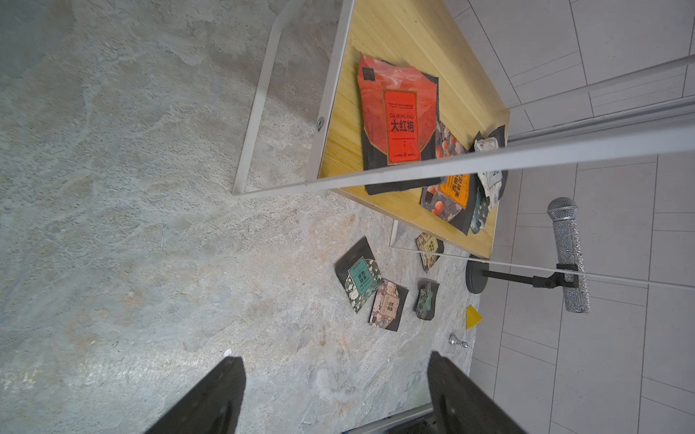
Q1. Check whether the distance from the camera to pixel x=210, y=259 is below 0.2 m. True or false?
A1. false

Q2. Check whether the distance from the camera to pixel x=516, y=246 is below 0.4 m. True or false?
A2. false

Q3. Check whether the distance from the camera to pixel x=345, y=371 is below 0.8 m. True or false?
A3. true

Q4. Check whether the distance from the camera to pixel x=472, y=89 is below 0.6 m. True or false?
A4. true

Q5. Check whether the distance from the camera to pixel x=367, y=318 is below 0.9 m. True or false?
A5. true

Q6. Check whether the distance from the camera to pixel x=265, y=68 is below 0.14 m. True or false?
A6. false

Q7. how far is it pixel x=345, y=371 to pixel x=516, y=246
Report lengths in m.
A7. 0.617 m

